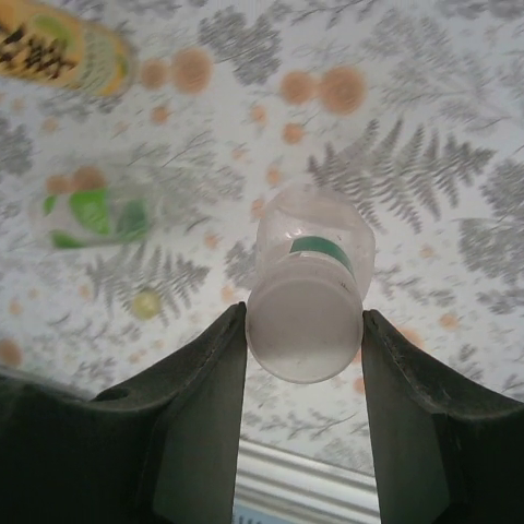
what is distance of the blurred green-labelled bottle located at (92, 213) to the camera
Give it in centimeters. 39.8
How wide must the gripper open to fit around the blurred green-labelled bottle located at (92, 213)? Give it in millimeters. 50
